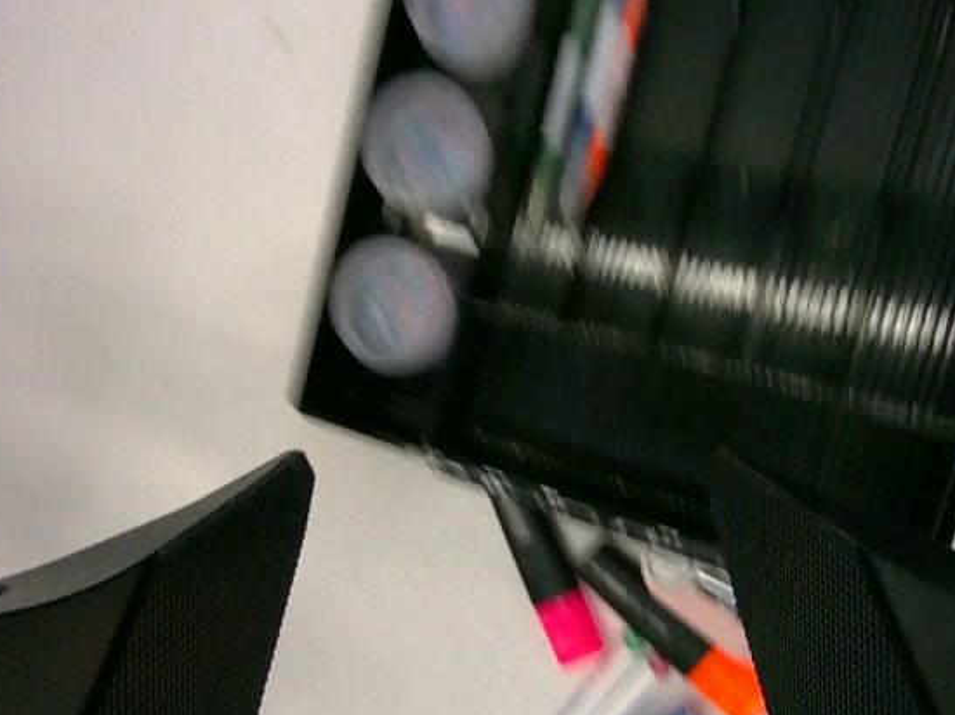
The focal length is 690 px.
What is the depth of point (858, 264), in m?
0.29
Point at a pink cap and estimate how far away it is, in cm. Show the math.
Position in the image: (565, 615)
Endpoints: (557, 596), (583, 657)
Apparent size = √((583 − 557)² + (657 − 596)²) = 66 px
Real size ≈ 3.2 cm
Depth = focal length × real size ÷ apparent size = 690 × 3.2 ÷ 66 = 33.5 cm
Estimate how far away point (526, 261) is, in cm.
33.8
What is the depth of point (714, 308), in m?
0.32
